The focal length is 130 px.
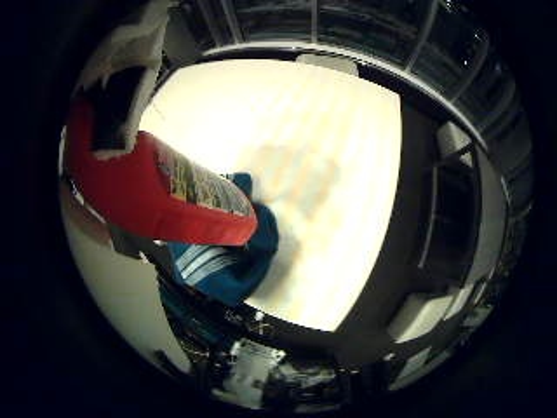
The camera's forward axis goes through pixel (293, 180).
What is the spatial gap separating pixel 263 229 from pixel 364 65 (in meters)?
1.912

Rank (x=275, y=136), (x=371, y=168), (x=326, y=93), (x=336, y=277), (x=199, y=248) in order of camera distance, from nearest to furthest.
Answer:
1. (x=199, y=248)
2. (x=336, y=277)
3. (x=371, y=168)
4. (x=275, y=136)
5. (x=326, y=93)

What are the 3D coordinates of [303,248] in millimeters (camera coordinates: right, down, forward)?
(19, 188, 302)

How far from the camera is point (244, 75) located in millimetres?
533

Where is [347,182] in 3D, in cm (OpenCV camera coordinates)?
(14.2, 2.3, 34.9)

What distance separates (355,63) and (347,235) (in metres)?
1.810

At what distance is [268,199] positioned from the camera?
1.130 ft

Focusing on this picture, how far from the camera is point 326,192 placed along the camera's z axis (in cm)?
34.3

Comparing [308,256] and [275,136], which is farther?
[275,136]

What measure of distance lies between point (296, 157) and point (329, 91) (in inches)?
12.65

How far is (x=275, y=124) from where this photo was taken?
41.8 cm

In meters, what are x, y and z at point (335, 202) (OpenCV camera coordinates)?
(0.103, 0.078, 0.334)

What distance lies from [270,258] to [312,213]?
154mm

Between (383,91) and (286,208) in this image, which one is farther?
(383,91)

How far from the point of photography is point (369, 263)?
0.903 feet

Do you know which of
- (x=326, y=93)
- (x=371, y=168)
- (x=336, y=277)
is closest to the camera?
(x=336, y=277)

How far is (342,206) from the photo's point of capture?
33.0cm

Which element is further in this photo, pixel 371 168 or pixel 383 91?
pixel 383 91

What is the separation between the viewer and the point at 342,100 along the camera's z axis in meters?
0.444

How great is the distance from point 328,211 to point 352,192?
86 mm

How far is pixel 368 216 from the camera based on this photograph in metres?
0.316

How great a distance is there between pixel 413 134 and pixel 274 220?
5.407 feet

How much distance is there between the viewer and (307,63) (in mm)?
1057
